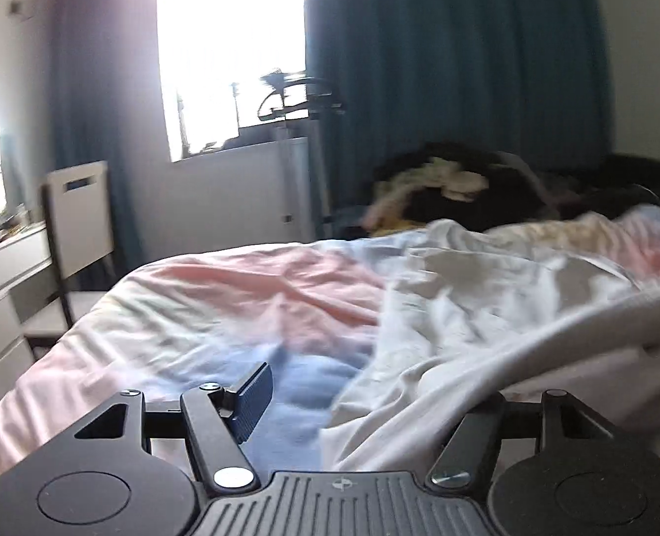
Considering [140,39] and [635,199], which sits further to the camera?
[140,39]

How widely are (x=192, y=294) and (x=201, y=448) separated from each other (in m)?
0.483

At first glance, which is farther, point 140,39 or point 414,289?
point 140,39

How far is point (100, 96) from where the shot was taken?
4.868 feet

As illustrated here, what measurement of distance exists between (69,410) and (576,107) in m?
2.217

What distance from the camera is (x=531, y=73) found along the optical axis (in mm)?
1455

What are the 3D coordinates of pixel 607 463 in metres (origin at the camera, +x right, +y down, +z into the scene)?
(0.055, 0.039, 0.050)

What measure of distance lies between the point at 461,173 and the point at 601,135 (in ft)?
3.566

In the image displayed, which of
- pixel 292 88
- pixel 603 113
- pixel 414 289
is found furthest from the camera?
pixel 603 113

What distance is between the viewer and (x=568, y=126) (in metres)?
1.541

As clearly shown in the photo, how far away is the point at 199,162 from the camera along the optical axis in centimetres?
169.1

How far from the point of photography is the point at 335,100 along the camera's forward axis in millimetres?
1250

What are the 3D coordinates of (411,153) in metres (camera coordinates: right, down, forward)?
(0.370, -0.526, 1.608)

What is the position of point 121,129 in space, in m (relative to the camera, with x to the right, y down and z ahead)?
(-1.100, -0.735, 1.623)

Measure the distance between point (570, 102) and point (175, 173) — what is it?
2.074 m

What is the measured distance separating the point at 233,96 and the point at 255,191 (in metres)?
0.517

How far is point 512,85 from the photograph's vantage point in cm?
146.3

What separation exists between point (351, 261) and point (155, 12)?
1839mm

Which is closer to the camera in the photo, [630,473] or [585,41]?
[630,473]

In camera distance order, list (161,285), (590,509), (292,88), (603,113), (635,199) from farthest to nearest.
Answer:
(603,113) → (292,88) → (635,199) → (161,285) → (590,509)

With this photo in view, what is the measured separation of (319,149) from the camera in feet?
4.320

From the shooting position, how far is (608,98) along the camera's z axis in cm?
145.4

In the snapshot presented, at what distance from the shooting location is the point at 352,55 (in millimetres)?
1455
